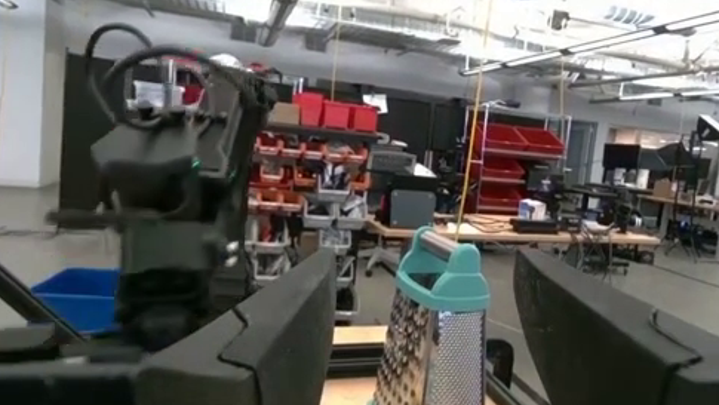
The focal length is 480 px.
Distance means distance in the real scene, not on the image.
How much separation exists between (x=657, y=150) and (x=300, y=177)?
14.756 ft

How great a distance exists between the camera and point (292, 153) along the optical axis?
7.528 ft

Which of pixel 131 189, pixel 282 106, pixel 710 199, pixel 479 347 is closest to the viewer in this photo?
pixel 131 189

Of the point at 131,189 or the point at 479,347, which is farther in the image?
the point at 479,347

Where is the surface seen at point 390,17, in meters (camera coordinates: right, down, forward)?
(0.330, -1.948, 4.939)

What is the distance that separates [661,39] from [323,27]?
3.729 meters

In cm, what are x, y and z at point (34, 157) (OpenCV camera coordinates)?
(-329.1, -45.6, 492.7)

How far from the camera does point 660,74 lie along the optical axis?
5.146 meters

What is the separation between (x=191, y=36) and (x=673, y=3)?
4.854 meters

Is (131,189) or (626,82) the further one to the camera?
(626,82)

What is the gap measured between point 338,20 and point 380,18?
436mm

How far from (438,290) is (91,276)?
2.251 m

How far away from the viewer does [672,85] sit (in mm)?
5278

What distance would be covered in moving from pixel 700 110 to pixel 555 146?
1.848 m

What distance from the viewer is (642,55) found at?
5070 mm

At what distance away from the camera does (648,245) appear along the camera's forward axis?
2764 millimetres

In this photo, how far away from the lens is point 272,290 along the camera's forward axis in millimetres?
84

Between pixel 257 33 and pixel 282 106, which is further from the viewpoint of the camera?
pixel 257 33

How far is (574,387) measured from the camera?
7.9 centimetres

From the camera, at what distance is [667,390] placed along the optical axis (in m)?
0.057

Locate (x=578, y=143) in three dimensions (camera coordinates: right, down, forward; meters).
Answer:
(2.528, -0.685, 5.370)

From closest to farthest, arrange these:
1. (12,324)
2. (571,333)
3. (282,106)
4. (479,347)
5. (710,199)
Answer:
1. (571,333)
2. (479,347)
3. (282,106)
4. (12,324)
5. (710,199)

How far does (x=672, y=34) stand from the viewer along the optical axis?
4933 mm
